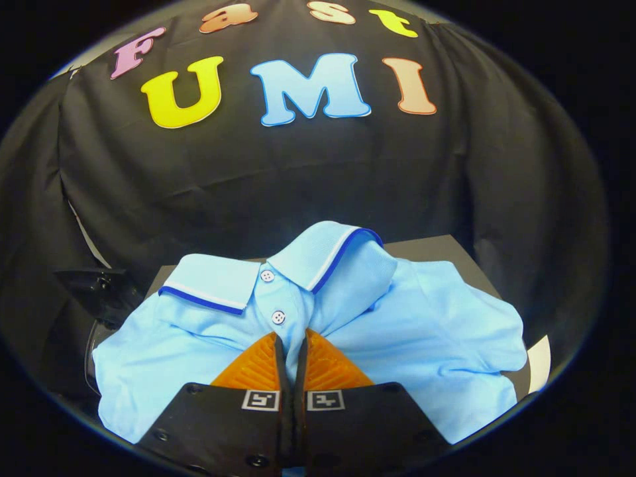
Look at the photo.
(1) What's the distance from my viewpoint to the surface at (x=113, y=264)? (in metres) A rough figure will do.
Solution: Estimated at 0.64m.
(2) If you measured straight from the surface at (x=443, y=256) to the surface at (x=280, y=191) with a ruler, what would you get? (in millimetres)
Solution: Around 625mm, point to point.
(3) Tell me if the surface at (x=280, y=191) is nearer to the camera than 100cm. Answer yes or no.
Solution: Yes.
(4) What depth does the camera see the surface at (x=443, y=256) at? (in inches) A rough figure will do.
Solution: It's roughly 9in from the lens.
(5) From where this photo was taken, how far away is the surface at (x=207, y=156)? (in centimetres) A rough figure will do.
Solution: The depth is 63cm.
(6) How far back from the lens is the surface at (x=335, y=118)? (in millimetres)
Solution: 602mm from the camera.
